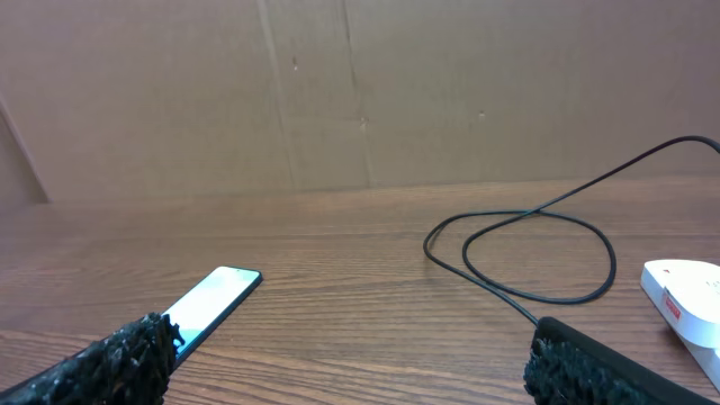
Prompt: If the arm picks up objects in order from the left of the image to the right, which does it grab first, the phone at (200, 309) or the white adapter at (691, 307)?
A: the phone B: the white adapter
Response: A

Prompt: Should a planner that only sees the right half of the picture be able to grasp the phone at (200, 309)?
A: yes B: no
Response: B

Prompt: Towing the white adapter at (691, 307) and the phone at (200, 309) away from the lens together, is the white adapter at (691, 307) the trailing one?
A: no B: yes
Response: B

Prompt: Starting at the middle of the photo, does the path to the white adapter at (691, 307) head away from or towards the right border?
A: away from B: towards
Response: B

